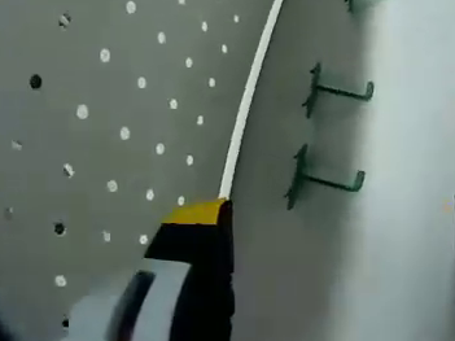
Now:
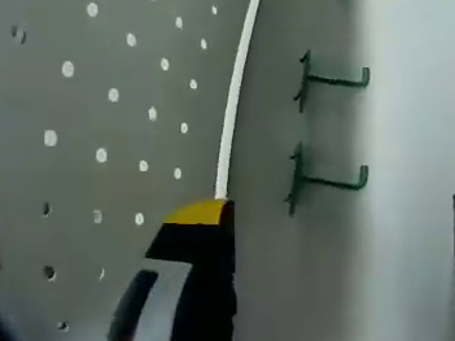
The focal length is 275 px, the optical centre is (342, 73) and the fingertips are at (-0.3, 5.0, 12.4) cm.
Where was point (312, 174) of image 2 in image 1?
[313, 174]
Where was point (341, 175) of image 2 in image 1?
[340, 178]
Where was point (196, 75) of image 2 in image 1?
[215, 75]
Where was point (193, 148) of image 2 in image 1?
[207, 140]
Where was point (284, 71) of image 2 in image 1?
[295, 80]
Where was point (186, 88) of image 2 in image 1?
[205, 86]
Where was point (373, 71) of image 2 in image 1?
[378, 85]
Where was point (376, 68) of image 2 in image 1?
[381, 80]
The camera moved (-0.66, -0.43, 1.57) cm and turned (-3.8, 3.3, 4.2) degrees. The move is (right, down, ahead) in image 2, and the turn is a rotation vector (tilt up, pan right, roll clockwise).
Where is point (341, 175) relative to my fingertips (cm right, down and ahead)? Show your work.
In image 1: (340, 178)
Lens distortion: small
With the camera's turn undone = (340, 178) rotated by (3.8, -3.3, -4.2) degrees = (331, 158)
Shift in y = 158 − 175 = -17 px
Pixels from centre = 158 − 73 = 85 px
Depth = (focal length × move down − pixels from centre × move ahead) / shift = (275 × (-0.43) − 85 × 1.57) / (-17) = (-118.25 − 133.45) / (-17) = -251.7 / (-17) = 14.8 cm
Right of the camera ≈ 0.0 cm
Down from the camera ≈ 5.8 cm
From the fingertips = (right, down, depth) − fingertips = (0.0, 5.8, 14.8) − (-0.3, 5.0, 12.4) = (0.3, 0.8, 2.4) cm
Between the fingers? no
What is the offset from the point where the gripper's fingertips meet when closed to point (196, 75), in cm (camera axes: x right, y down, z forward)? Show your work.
In image 1: (215, 75)
Lens distortion: too large to triangulate
Depth by eye ≈ 14.5 cm
Right of the camera ≈ -8.5 cm
Down from the camera ≈ 0.1 cm
From the fingertips = (right, down, depth) − fingertips = (-8.5, 0.1, 14.5) − (-0.3, 5.0, 12.4) = (-8.2, -4.9, 2.1) cm
Between the fingers? no
